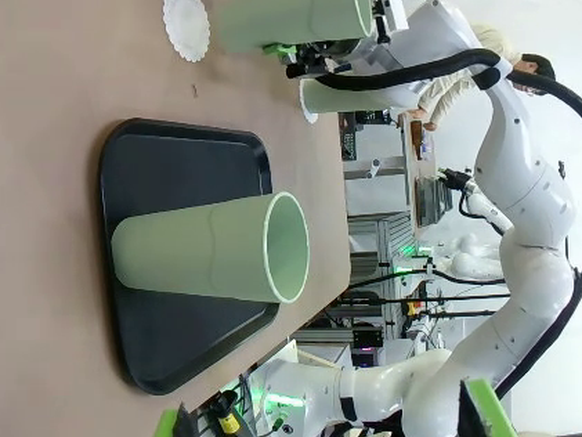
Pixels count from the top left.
Next, the distance between point (563, 118) and point (65, 282).
A: 1.84 metres B: 3.32 metres
Answer:
B: 3.32 metres
Work out which of point (325, 209) and point (65, 282) is closer to the camera.
A: point (325, 209) B: point (65, 282)
Answer:
B: point (65, 282)
Of the two, point (350, 20) and point (285, 429), which one is farther back?
A: point (285, 429) B: point (350, 20)
Answer:
A: point (285, 429)
In this picture, how far from the camera is the black tray near (172, 168)?
A: 0.53 metres B: 0.31 metres
Answer:
A: 0.53 metres
